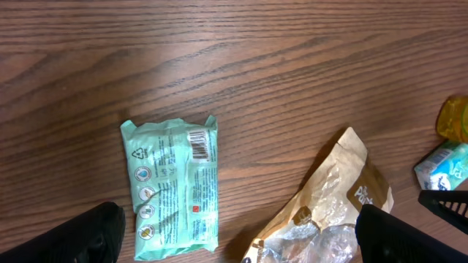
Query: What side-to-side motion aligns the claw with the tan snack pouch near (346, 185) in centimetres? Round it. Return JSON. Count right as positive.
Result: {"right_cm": 12}
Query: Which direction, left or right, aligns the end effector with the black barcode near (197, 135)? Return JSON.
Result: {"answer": "left"}
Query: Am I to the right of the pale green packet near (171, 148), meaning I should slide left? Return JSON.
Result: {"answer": true}
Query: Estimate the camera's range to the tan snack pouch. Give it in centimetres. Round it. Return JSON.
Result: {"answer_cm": 26}
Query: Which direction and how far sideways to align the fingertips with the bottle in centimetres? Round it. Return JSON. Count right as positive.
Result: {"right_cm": 28}
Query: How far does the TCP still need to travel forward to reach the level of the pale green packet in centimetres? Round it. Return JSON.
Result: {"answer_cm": 10}
